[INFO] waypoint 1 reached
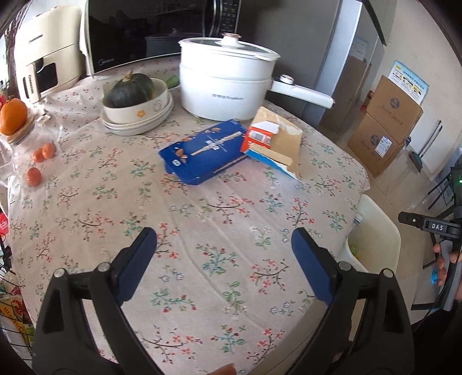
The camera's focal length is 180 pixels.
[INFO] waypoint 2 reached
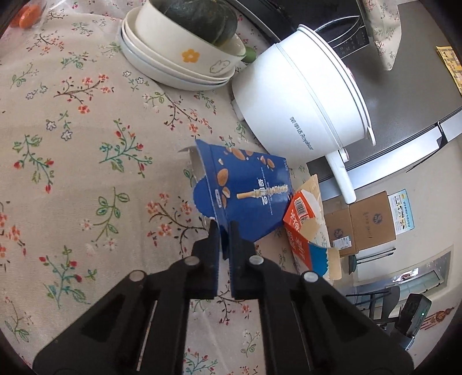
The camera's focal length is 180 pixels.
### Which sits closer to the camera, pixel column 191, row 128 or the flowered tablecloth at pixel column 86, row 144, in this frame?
The flowered tablecloth at pixel column 86, row 144.

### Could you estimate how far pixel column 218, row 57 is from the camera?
5.9 inches.

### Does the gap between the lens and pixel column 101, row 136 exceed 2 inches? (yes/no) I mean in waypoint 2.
Yes.

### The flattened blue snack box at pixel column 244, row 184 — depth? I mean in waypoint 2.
6.4 inches.

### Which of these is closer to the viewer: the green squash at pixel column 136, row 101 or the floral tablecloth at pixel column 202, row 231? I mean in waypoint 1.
The floral tablecloth.

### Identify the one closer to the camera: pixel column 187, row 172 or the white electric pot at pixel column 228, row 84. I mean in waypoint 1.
Pixel column 187, row 172.

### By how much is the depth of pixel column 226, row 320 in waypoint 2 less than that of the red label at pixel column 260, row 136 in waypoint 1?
7.9 inches.

